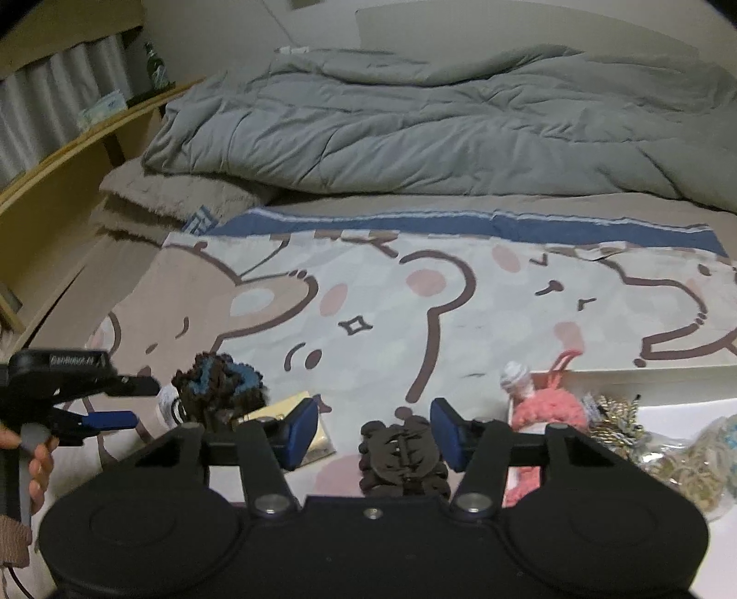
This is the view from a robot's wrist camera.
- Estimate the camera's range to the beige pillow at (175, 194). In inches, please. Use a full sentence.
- The image puts the beige pillow at (175, 194) at a depth of 22.6 in.
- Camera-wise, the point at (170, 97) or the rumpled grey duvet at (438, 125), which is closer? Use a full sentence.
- Weighing the point at (170, 97) against the rumpled grey duvet at (438, 125) for camera distance, the nearer is the rumpled grey duvet at (438, 125).
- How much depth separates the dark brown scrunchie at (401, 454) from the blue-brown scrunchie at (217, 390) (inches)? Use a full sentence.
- Relative to the dark brown scrunchie at (401, 454), the blue-brown scrunchie at (217, 390) is further back by 1.7 in.
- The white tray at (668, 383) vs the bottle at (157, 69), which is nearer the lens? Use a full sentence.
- When the white tray at (668, 383) and the bottle at (157, 69) are compared by distance to the camera, the closer is the white tray.
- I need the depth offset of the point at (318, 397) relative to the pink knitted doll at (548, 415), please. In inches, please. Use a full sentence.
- Depth-wise, the point at (318, 397) exceeds the pink knitted doll at (548, 415) by 4.0 in.
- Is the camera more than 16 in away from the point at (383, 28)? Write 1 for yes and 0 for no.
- 1
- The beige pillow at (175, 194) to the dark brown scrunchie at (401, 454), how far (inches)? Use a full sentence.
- From the beige pillow at (175, 194) to the dark brown scrunchie at (401, 454) it is 25.7 in.
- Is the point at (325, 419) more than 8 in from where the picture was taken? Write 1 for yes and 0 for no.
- 1
